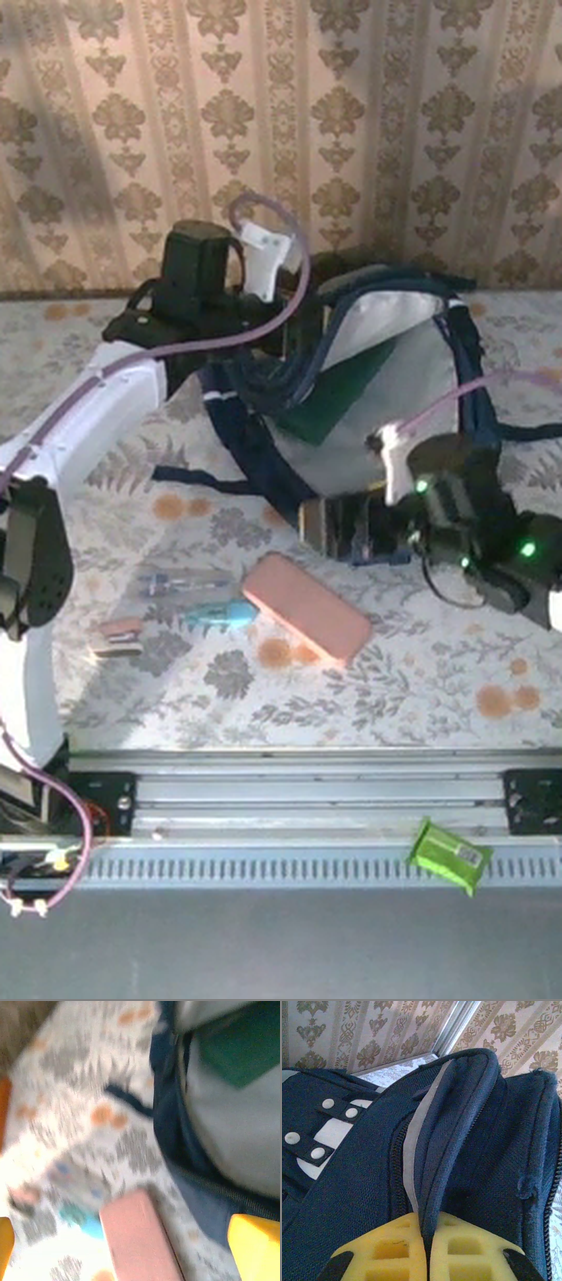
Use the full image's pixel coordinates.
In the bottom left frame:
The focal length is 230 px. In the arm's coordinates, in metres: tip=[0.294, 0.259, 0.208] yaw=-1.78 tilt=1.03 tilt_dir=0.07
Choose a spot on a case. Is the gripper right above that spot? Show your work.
Case: at (140, 1239)
Going straight down, the gripper lands at: (196, 1254)
Error right in the image ≈ -0.053 m
Error up in the image ≈ 0.015 m
Image right, in the arm's axes = (cos(yaw), sin(yaw)) = (cos(-1.78), sin(-1.78)) = (-0.208, -0.978)
Image up, in the arm's axes = (-sin(yaw), cos(yaw)) = (0.978, -0.208)
Move = error right × image right + error up × image up = -0.053 × (-0.208, -0.978) + 0.015 × (0.978, -0.208) = (0.026, 0.049) m
New position = tip + move = (0.294, 0.259) + (0.026, 0.049) = (0.320, 0.308) m
Distance to move = √(0.026² + 0.049²) = 0.055 m
Lined up (within 0.02 m)? 0.055 ≥ 0.02, so no
